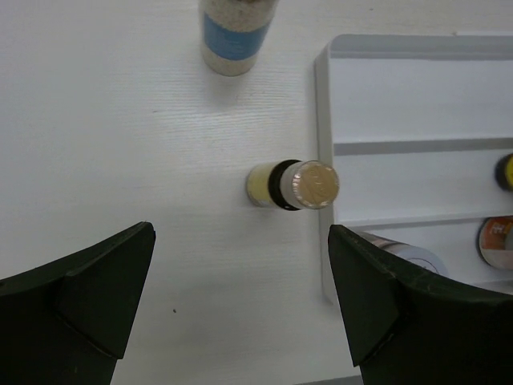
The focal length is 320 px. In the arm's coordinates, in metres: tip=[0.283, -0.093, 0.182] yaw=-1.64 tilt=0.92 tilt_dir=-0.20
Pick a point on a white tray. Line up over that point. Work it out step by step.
White tray: pixel (415, 108)
Spot straight below the gripper: (218, 215)
Gap right in the picture ≈ 0.211 m
Gap up in the picture ≈ 0.116 m
Picture right, in the arm's axes = (cos(yaw), sin(yaw)) = (cos(-1.64), sin(-1.64)) = (-0.069, -0.998)
Picture up, in the arm's axes = (-sin(yaw), cos(yaw)) = (0.998, -0.069)
Move = gap right · picture right + gap up · picture up = 0.211 · (-0.069, -0.998) + 0.116 · (0.998, -0.069) = (0.101, -0.219) m
New position = tip + move = (0.283, -0.093) + (0.101, -0.219) = (0.384, -0.312) m
Length of the move = √(0.101² + (-0.219)²) = 0.241 m
Lined up already (within 0.02 m)? 0.241 ≥ 0.02, so no
